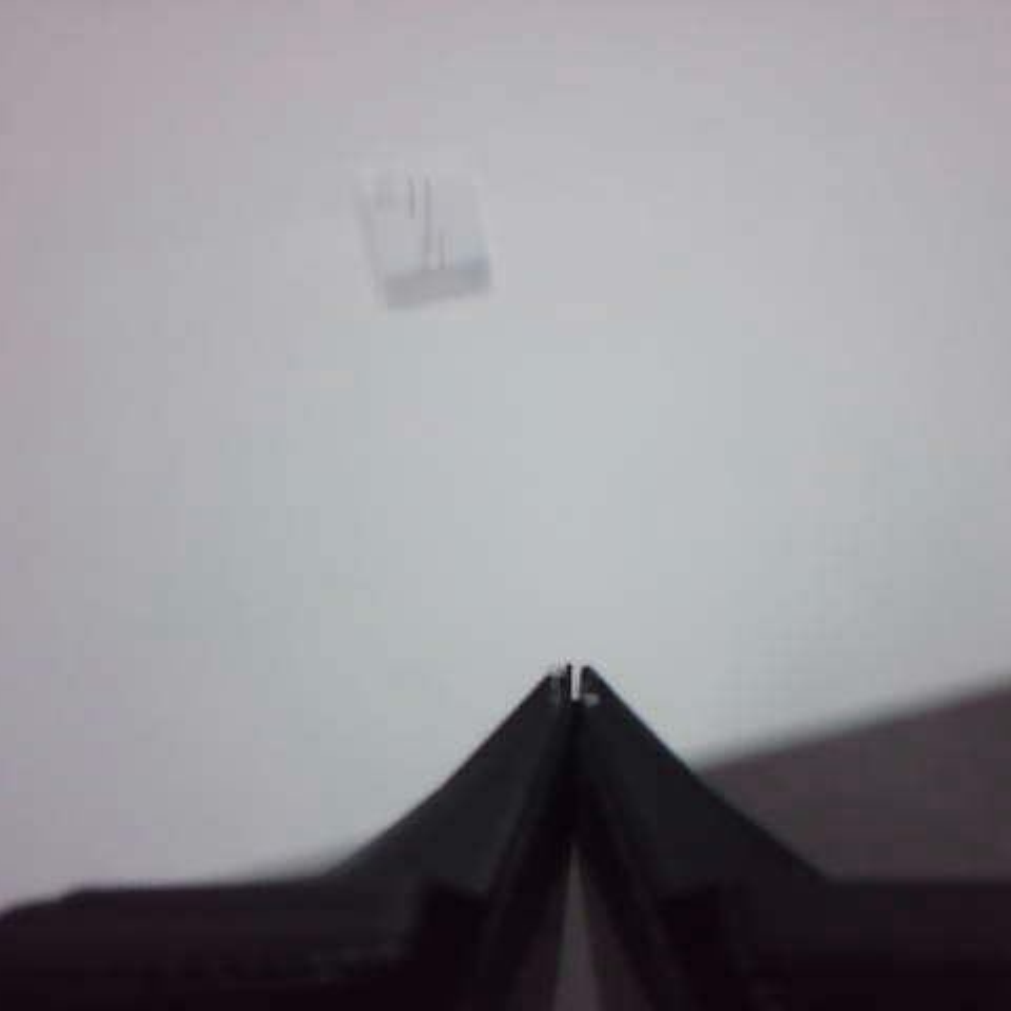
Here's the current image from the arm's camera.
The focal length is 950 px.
Can the hand, opened 0.044 m, get around the socket?
A. No
B. Yes

A. No

distance from camera to the socket?
A. 0.750 m
B. 0.246 m
C. 1.311 m
D. 0.429 m

A. 0.750 m

